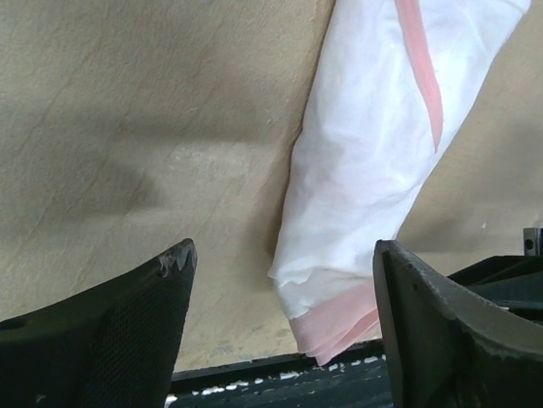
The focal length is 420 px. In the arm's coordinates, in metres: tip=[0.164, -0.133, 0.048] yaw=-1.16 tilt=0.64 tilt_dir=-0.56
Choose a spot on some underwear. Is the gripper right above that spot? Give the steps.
Underwear: pixel (393, 135)
Going straight down, the gripper lands at: (244, 194)
Error right in the image ≈ 0.064 m
Error up in the image ≈ 0.022 m
Image right, in the arm's axes = (cos(yaw), sin(yaw)) = (cos(-1.16), sin(-1.16)) = (0.399, -0.917)
Image up, in the arm's axes = (-sin(yaw), cos(yaw)) = (0.917, 0.399)
Move = error right × image right + error up × image up = 0.064 × (0.399, -0.917) + 0.022 × (0.917, 0.399) = (0.046, -0.050) m
New position = tip + move = (0.164, -0.133) + (0.046, -0.050) = (0.210, -0.183) m
Distance to move = √(0.046² + (-0.050)²) = 0.068 m
Lined up (within 0.02 m)? 0.068 ≥ 0.02, so no
